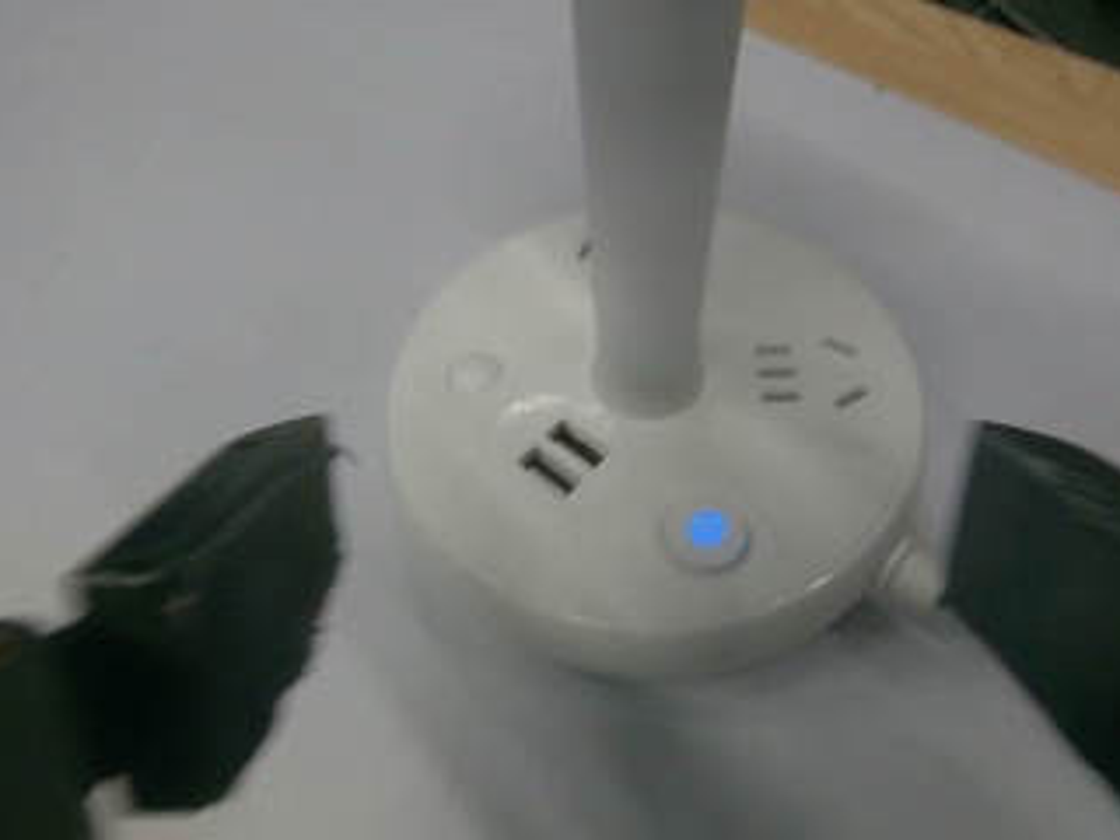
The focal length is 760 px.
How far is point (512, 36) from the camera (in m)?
0.303
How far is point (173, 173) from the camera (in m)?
0.268
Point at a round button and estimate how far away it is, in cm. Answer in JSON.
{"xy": [705, 526], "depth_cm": 14.3}
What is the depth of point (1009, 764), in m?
0.142
